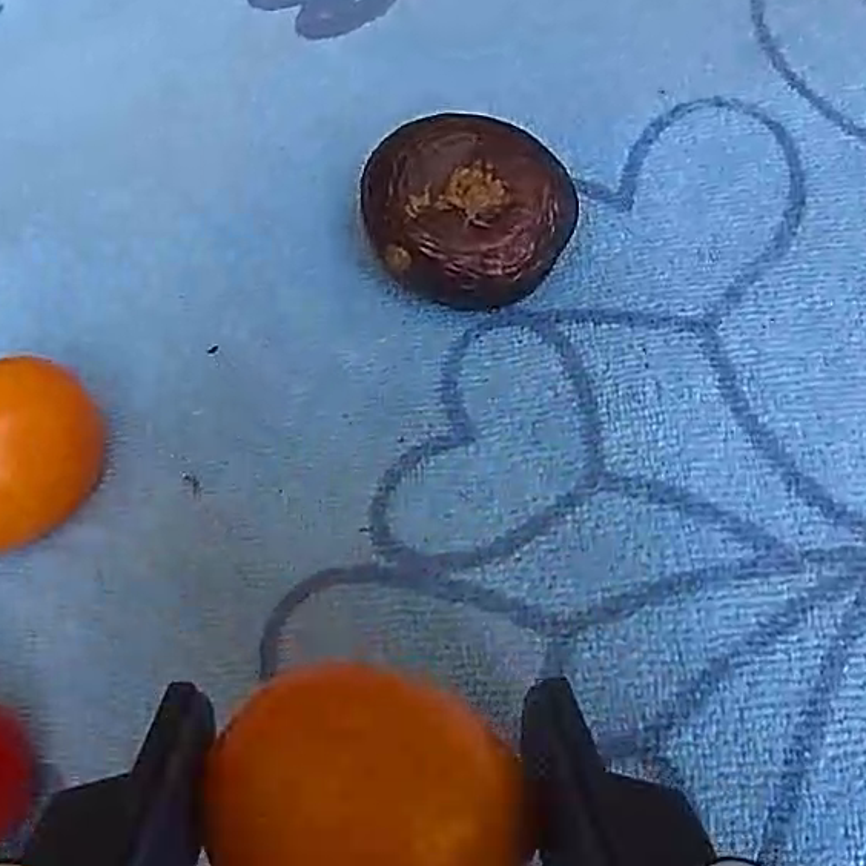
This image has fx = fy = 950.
Measure the straight-line distance from the dark fruit near <466, 211> to the orange near <363, 806>. Use mm.

118 mm

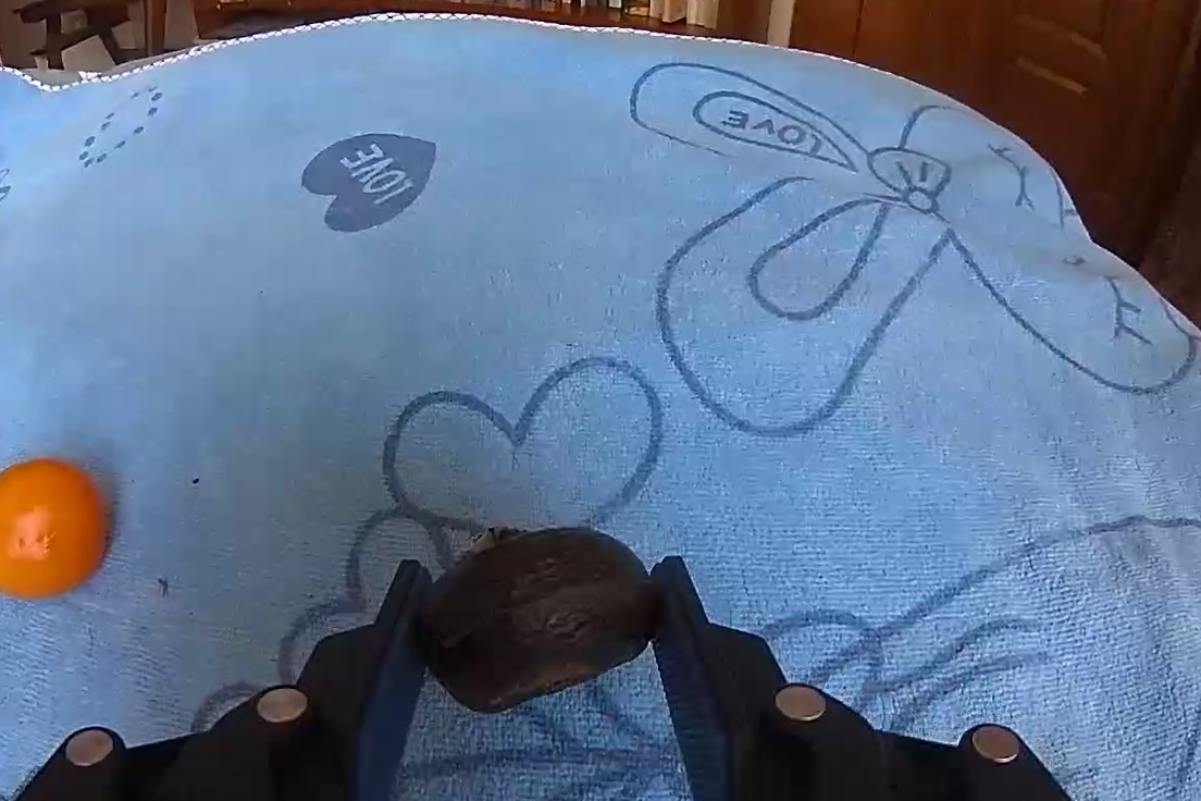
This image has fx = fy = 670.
Measure the straight-line distance from the dark brown fruit near <549, 608> to the blue towel near <344, 298>. Use mm.

160 mm

